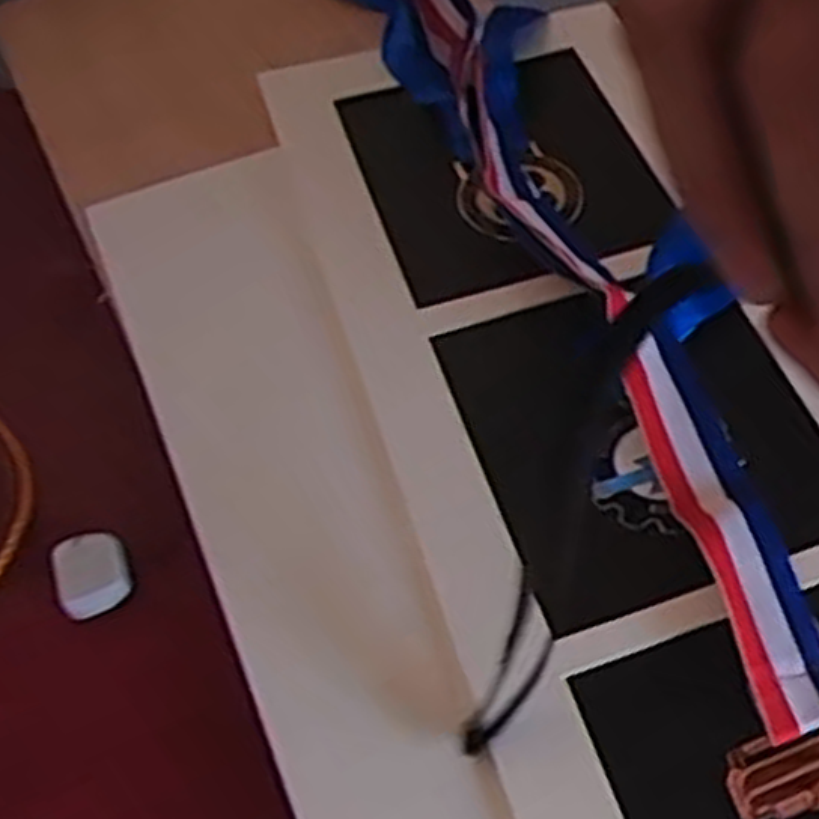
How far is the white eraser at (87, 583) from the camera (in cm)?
33.4
